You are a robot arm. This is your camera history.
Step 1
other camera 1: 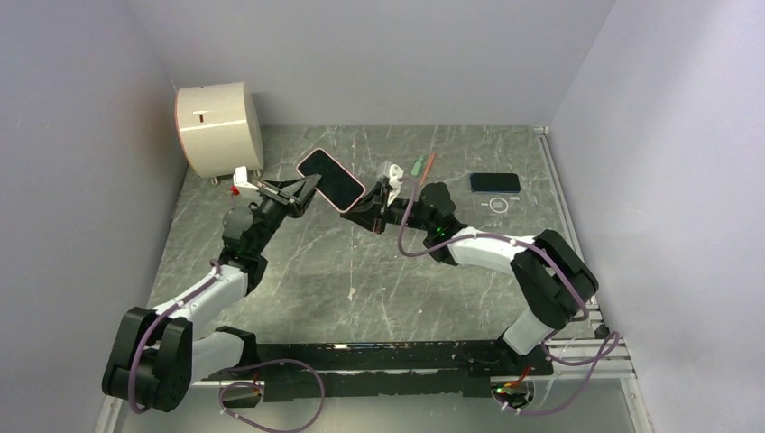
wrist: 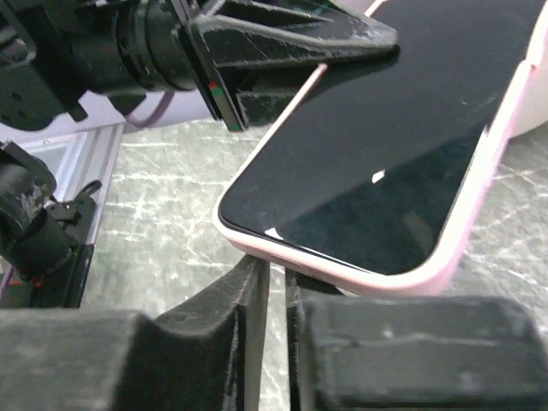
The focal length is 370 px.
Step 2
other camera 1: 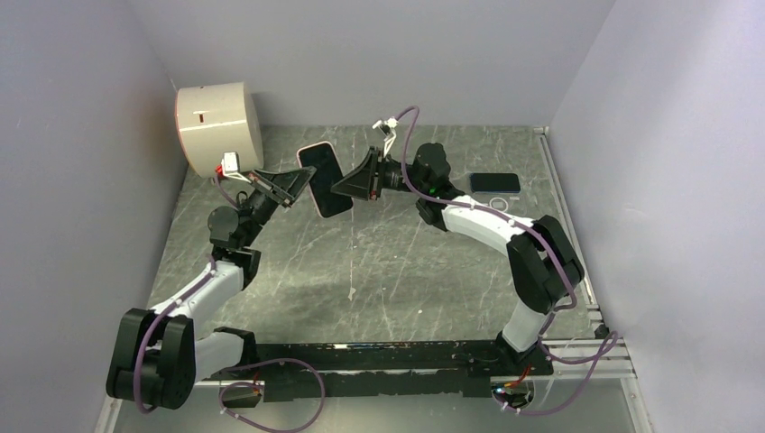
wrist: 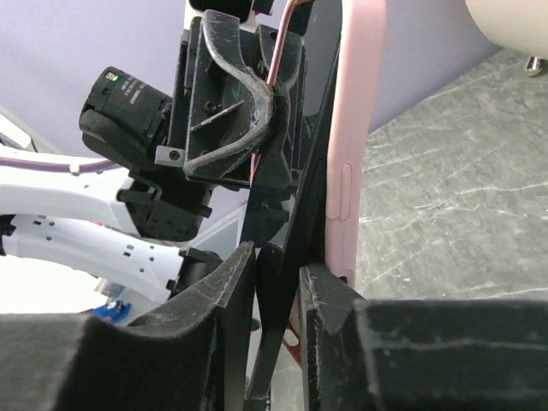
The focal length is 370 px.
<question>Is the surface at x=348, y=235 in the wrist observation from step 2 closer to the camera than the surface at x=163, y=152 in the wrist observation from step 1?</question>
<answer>Yep.</answer>
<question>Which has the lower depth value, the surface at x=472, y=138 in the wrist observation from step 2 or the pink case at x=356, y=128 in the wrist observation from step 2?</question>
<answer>The pink case at x=356, y=128 in the wrist observation from step 2.</answer>
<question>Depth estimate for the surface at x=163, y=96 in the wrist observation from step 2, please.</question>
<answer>Around 11.3 inches.</answer>
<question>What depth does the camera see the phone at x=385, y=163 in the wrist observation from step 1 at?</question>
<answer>Around 4.1 inches.</answer>
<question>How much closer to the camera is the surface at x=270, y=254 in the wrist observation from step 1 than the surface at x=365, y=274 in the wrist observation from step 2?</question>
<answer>14.8 inches.</answer>
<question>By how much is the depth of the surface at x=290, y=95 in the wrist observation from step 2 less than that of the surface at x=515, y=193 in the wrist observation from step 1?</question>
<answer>11.3 inches.</answer>
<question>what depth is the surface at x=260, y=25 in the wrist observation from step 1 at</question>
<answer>Around 6.1 inches.</answer>
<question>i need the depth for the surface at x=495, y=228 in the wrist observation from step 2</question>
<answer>Around 15.5 inches.</answer>
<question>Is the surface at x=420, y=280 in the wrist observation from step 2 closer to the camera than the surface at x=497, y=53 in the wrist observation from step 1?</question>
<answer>Nope.</answer>
